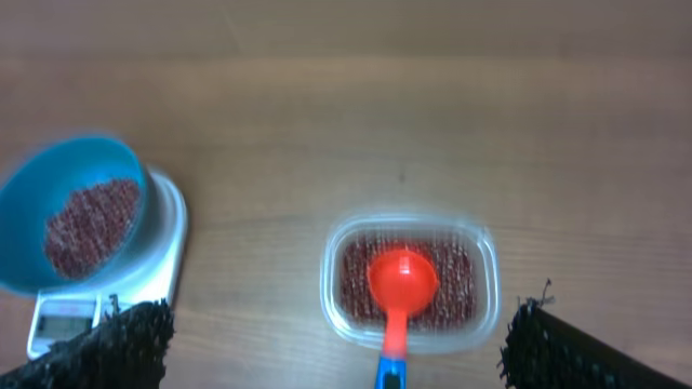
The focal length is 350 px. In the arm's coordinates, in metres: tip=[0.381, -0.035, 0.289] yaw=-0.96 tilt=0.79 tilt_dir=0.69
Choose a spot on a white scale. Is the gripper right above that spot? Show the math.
White scale: pixel (72, 307)
Going straight down, the gripper lands at: (364, 324)
Offset right in the image ≈ -0.328 m
Offset up in the image ≈ 0.012 m
Image right, in the arm's axes = (cos(yaw), sin(yaw)) = (cos(-0.96), sin(-0.96)) = (0.574, -0.819)
Image up, in the arm's axes = (-sin(yaw), cos(yaw)) = (0.819, 0.574)
Move = offset right × image right + offset up × image up = -0.328 × (0.574, -0.819) + 0.012 × (0.819, 0.574) = (-0.178, 0.276) m
New position = tip + move = (0.381, -0.035) + (-0.178, 0.276) = (0.203, 0.241) m
Length of the move = √((-0.178)² + 0.276²) = 0.328 m
Lined up (within 0.02 m)? 0.328 ≥ 0.02, so no
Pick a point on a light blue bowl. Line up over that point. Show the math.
Light blue bowl: pixel (84, 161)
Going straight down, the gripper lands at: (364, 324)
Offset right in the image ≈ -0.318 m
Offset up in the image ≈ 0.170 m
Image right, in the arm's axes = (cos(yaw), sin(yaw)) = (cos(-0.96), sin(-0.96)) = (0.574, -0.819)
Image up, in the arm's axes = (-sin(yaw), cos(yaw)) = (0.819, 0.574)
Move = offset right × image right + offset up × image up = -0.318 × (0.574, -0.819) + 0.170 × (0.819, 0.574) = (-0.043, 0.358) m
New position = tip + move = (0.381, -0.035) + (-0.043, 0.358) = (0.338, 0.323) m
Length of the move = √((-0.043)² + 0.358²) = 0.361 m
Already lined up (within 0.02 m)? 0.361 ≥ 0.02, so no
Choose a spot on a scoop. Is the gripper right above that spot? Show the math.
Scoop: pixel (402, 275)
Going straight down, the gripper lands at: (364, 324)
Offset right in the image ≈ 0.039 m
Offset up in the image ≈ 0.046 m
Image right, in the arm's axes = (cos(yaw), sin(yaw)) = (cos(-0.96), sin(-0.96)) = (0.574, -0.819)
Image up, in the arm's axes = (-sin(yaw), cos(yaw)) = (0.819, 0.574)
Move = offset right × image right + offset up × image up = 0.039 × (0.574, -0.819) + 0.046 × (0.819, 0.574) = (0.060, -0.006) m
New position = tip + move = (0.381, -0.035) + (0.060, -0.006) = (0.441, -0.041) m
Length of the move = √(0.060² + (-0.006)²) = 0.060 m
Lined up (within 0.02 m)? 0.060 ≥ 0.02, so no
